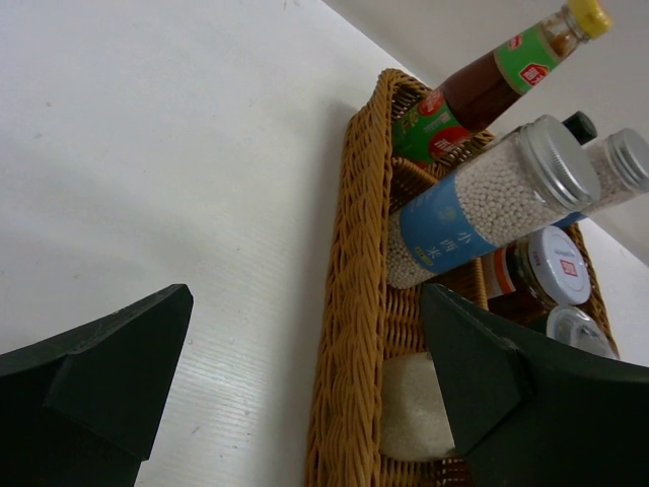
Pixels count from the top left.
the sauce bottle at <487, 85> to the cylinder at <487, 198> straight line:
0.115 m
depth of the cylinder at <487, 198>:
0.234 m
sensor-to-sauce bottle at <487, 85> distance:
0.296 m
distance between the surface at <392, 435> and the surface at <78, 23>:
0.336 m
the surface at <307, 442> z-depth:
0.230 m
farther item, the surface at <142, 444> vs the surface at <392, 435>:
the surface at <392, 435>
